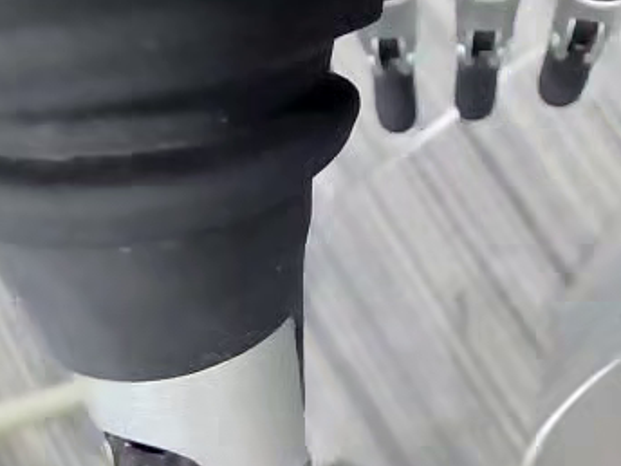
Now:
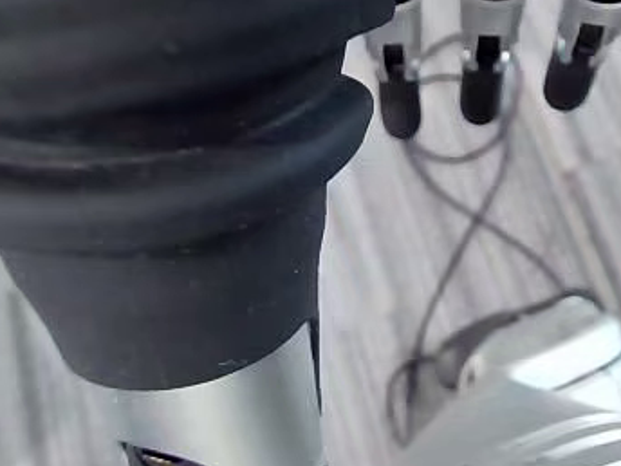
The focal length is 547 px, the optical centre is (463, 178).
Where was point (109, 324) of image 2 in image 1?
on the gripper
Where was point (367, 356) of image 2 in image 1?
out of view
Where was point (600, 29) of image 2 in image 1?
on the gripper
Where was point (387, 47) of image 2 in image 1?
on the gripper
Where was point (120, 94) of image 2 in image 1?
on the gripper
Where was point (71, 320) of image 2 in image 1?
on the gripper
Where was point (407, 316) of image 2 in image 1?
out of view
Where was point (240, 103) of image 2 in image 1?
on the gripper
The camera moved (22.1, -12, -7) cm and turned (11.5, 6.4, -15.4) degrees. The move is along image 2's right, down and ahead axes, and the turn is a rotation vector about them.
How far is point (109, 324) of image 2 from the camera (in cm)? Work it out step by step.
Match in image 1: it moves with the camera, so can't triangulate
Estimated depth ≈ 7.4 cm
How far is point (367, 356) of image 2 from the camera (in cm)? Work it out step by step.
Match in image 1: out of view, so can't triangulate
Estimated depth ≈ 64.2 cm
